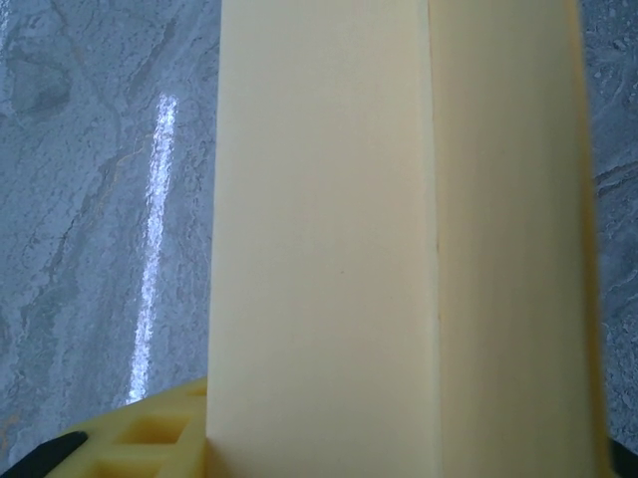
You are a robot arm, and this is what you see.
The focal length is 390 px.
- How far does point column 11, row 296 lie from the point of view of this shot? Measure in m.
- The camera is 0.169 metres from point column 11, row 296.
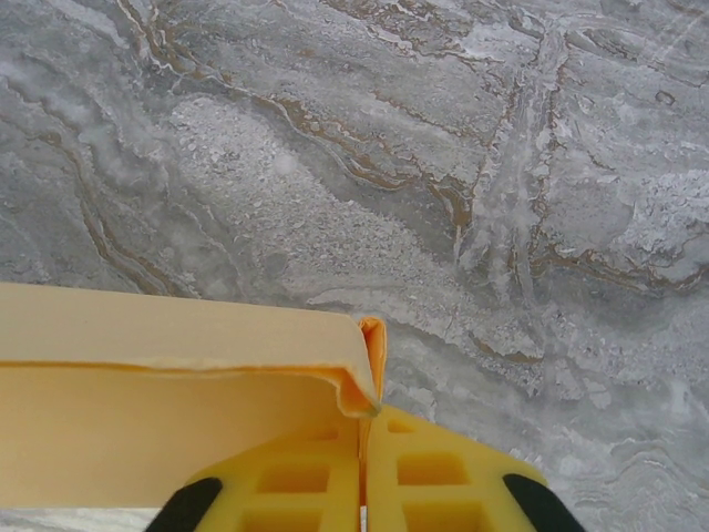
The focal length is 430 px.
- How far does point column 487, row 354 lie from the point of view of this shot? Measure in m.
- The camera is 0.212 metres from point column 487, row 354.
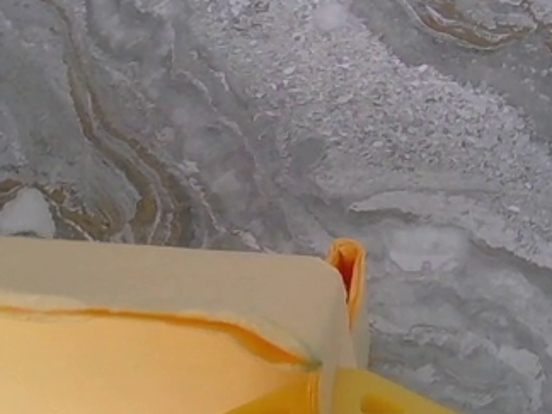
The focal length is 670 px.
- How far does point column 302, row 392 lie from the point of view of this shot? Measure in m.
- The camera is 0.088 metres from point column 302, row 392.
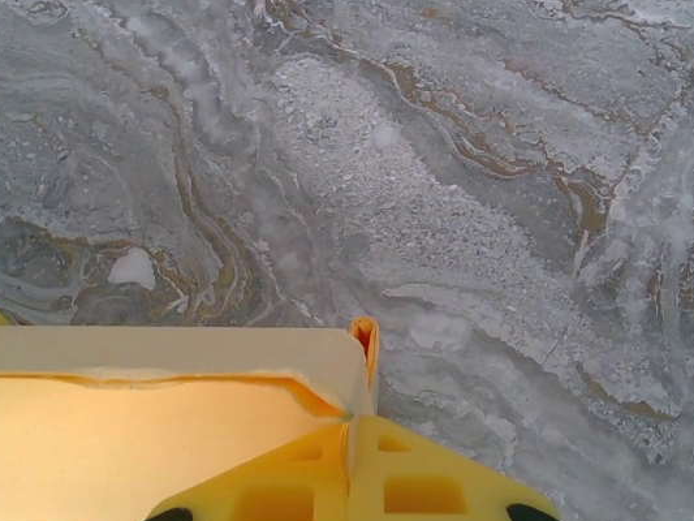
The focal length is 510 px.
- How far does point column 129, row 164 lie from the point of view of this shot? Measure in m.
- The camera is 0.237 metres from point column 129, row 164.
